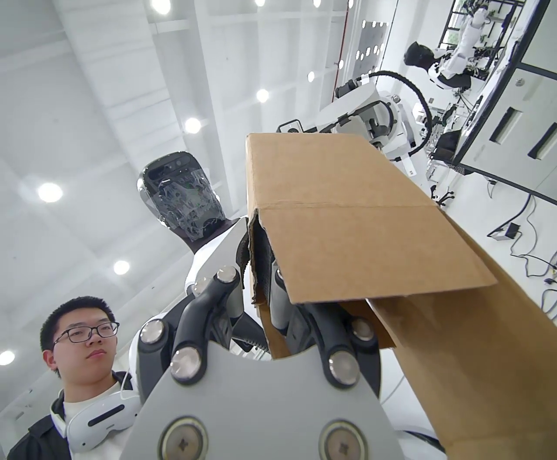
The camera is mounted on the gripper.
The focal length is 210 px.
Does point (398, 379) or point (475, 202) sit farther from the camera? Answer in a sentence.
=> That's point (475, 202).
How far off is point (159, 124) from whoever took this picture (feet)? Tell me briefly.
=> Roughly 11.1 ft.
Can you tell how far point (266, 32) is from the camera (feet)? Tell me briefly.
=> 12.9 ft or so.
How far into the scene is point (83, 286), counting from the camera (feet)? Tell me briefly.
=> 10.5 ft.
